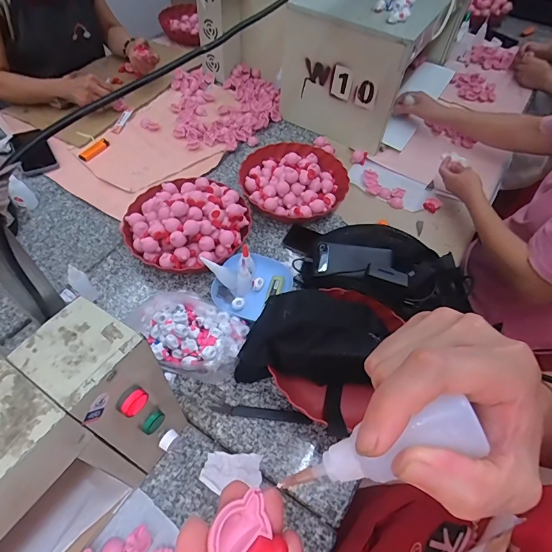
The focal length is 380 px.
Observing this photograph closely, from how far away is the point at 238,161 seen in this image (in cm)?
93.7

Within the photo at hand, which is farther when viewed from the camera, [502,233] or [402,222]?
[402,222]

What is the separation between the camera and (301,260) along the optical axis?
73.7cm

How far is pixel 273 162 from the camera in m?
0.893

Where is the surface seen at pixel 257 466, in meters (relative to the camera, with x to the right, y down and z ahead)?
(-0.026, 0.273, 0.542)

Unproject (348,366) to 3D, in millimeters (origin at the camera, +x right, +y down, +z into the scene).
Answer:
(109, 137, 568)

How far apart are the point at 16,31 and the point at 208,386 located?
1.103m

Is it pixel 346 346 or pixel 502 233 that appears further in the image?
pixel 502 233

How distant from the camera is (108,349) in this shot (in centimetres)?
33.5

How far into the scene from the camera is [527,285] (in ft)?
2.236

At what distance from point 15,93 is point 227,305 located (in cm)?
87.3

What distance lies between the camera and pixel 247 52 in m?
1.126

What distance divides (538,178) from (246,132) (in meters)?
1.069

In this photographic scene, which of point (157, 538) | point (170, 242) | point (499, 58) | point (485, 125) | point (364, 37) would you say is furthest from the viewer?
point (499, 58)

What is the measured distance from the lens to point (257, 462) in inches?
21.39

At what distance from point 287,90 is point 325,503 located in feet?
3.052

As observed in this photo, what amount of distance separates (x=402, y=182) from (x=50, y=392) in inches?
32.94

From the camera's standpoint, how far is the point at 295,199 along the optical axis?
0.821 m

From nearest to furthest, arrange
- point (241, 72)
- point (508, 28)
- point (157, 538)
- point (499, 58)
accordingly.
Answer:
point (157, 538), point (241, 72), point (499, 58), point (508, 28)

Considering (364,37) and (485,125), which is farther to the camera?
(485,125)

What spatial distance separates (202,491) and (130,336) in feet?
0.992

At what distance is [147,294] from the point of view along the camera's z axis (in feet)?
2.319

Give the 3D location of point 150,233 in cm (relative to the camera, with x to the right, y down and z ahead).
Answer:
(-23.3, -7.9, 69.8)
